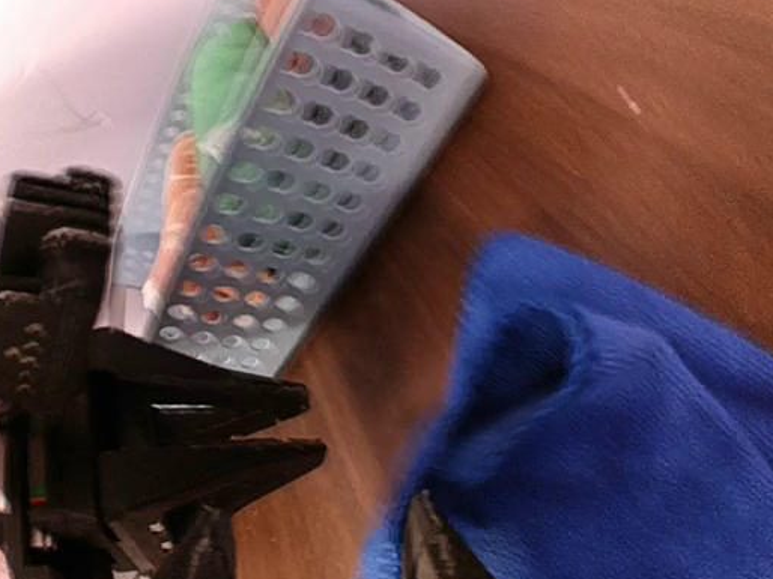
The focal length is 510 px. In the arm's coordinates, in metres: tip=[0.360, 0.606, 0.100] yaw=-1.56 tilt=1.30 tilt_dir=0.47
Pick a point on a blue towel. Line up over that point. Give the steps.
Blue towel: at (602, 456)
Where the gripper would land: (526, 528)
Offset right in the picture ≈ 0.029 m
Offset up in the picture ≈ 0.013 m
Picture right, in the arm's axes = (cos(yaw), sin(yaw)) = (cos(-1.56), sin(-1.56)) = (0.011, -1.000)
Picture up, in the arm's axes = (-sin(yaw), cos(yaw)) = (1.000, 0.011)
Move = offset right × picture right + offset up × picture up = 0.029 × (0.011, -1.000) + 0.013 × (1.000, 0.011) = (0.013, -0.029) m
Goal = tip + move = (0.360, 0.606) + (0.013, -0.029) = (0.373, 0.577) m
Length of the move = √(0.013² + (-0.029)²) = 0.032 m
Already lined up (within 0.02 m)? 0.032 ≥ 0.02, so no
